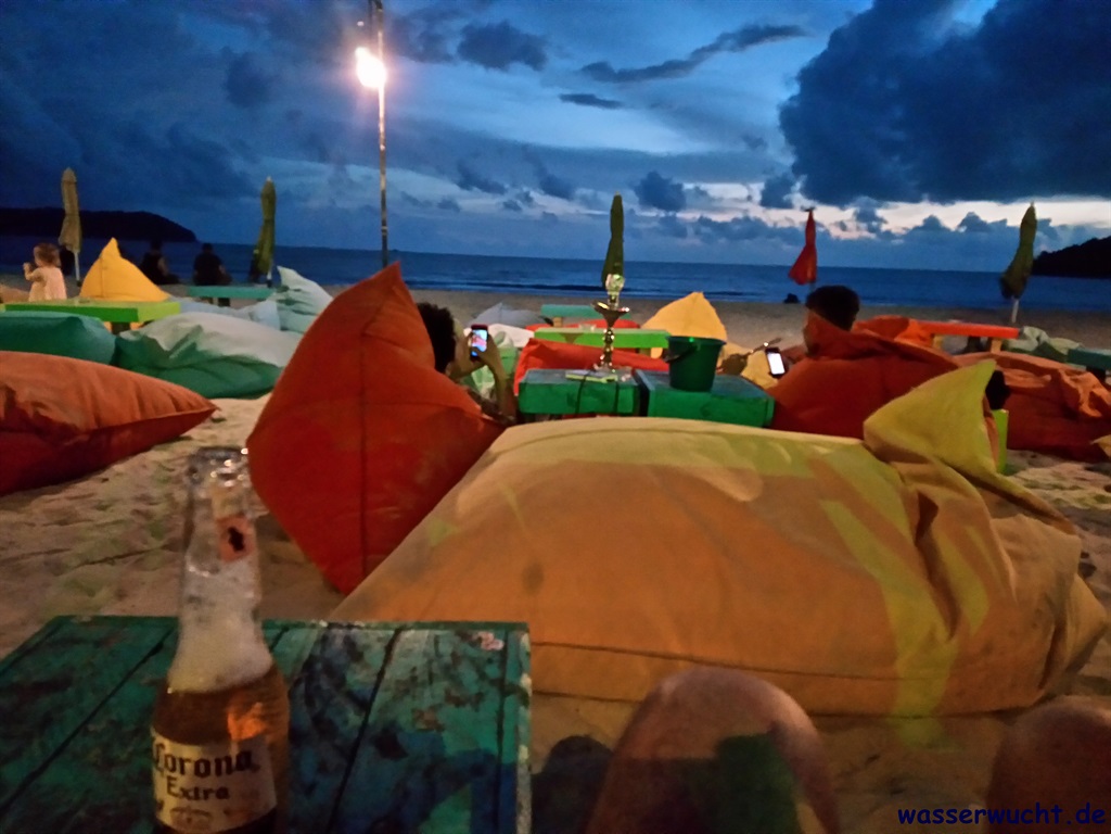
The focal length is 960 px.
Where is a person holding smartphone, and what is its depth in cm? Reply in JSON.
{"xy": [469, 359], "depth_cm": 371.0}
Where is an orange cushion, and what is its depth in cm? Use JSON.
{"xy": [364, 430], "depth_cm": 245.7}
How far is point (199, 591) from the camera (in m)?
1.21
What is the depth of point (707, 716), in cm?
149.5
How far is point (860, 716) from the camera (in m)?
2.17
